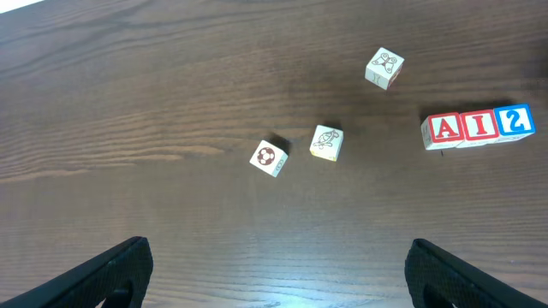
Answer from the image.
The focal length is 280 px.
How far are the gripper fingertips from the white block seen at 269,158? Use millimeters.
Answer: ~223 millimeters
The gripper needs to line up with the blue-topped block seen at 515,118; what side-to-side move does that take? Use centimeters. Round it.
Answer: Right by 23 centimeters
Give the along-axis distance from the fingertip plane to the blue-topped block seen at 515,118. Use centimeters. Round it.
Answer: ~18 centimeters
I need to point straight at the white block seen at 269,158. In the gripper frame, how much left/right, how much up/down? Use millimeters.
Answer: Left by 8 millimeters and down by 71 millimeters
